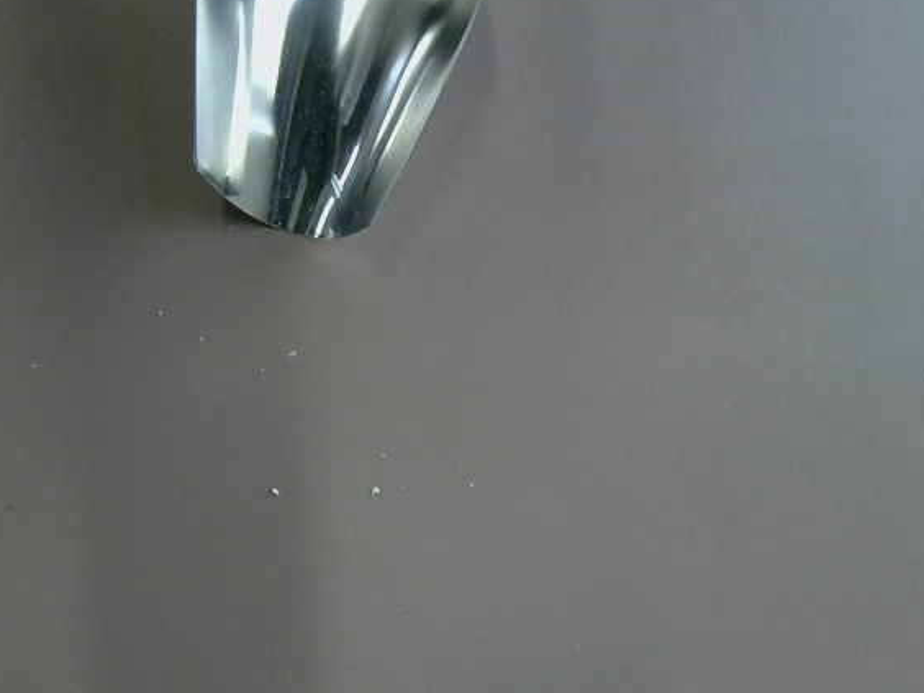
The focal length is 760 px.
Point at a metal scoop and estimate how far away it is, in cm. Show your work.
Pixel: (330, 67)
Endpoints: (194, 87), (443, 87)
Size in pixels = 443 - 194 = 249 px
Real size ≈ 8.9 cm
Depth = focal length · real size / size in pixels = 760 · 8.9 / 249 = 27.2 cm
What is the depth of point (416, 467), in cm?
30.0
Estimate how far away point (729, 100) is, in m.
0.289
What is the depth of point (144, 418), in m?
0.299
